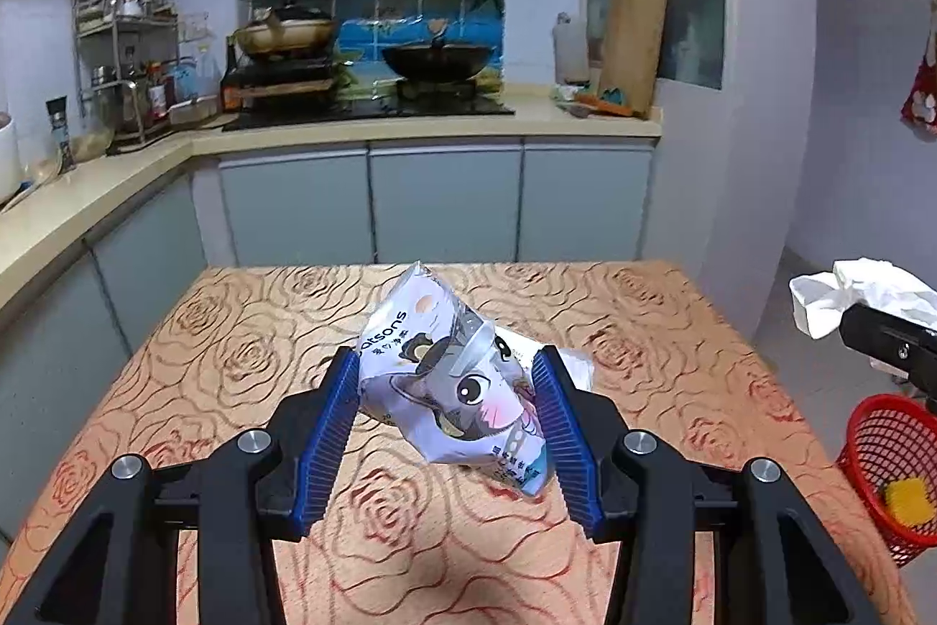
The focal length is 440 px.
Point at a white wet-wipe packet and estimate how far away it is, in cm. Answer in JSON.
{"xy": [441, 374], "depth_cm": 11.9}
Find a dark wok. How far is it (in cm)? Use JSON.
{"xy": [437, 62], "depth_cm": 105.5}
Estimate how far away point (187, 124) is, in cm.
109.2
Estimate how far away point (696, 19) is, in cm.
81.8
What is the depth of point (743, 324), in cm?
104.2
